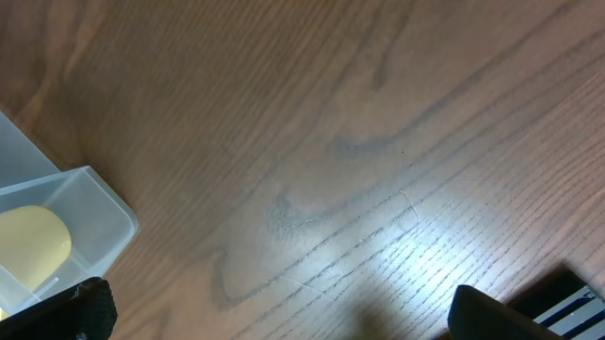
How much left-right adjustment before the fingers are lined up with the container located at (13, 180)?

224 millimetres to the left

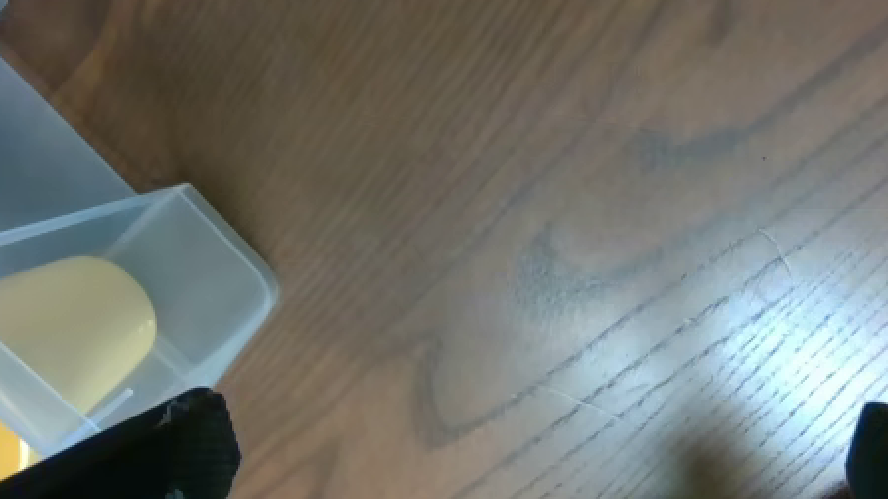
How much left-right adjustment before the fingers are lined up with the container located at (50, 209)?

224 millimetres to the left

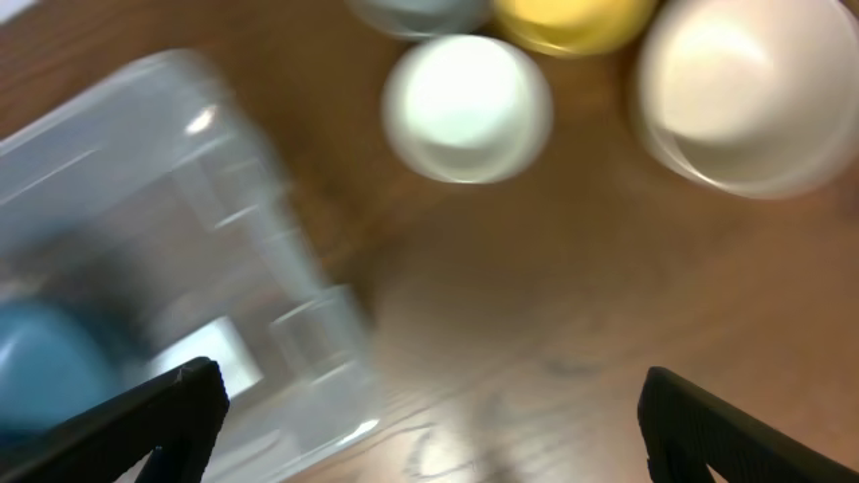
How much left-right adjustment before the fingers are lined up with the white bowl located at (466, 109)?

34 millimetres to the right

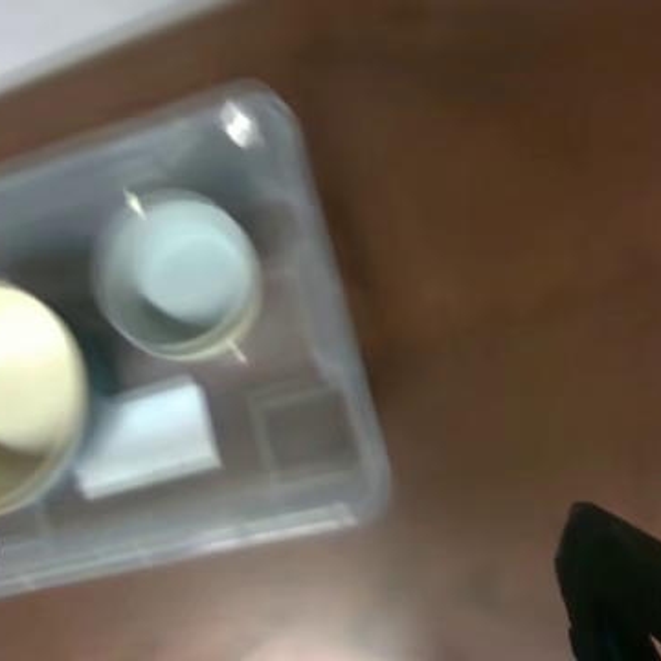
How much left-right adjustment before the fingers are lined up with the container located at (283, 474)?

13 millimetres to the right

